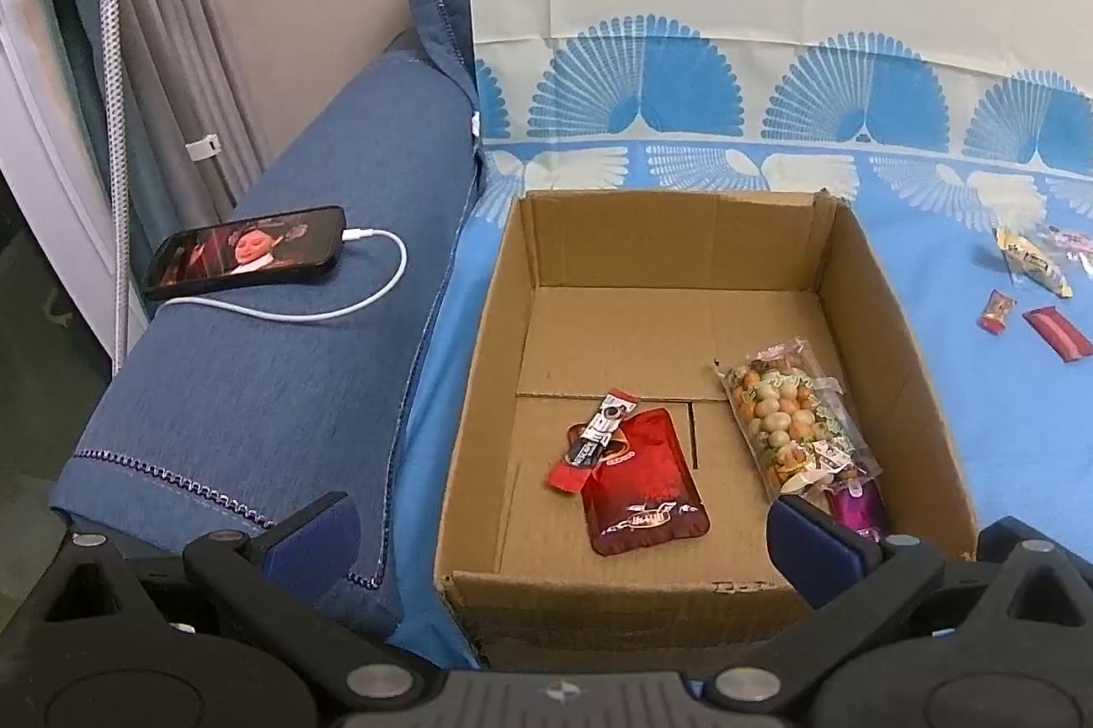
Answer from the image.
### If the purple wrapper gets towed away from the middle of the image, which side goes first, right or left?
Right.

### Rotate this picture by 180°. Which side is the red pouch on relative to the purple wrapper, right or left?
Right.

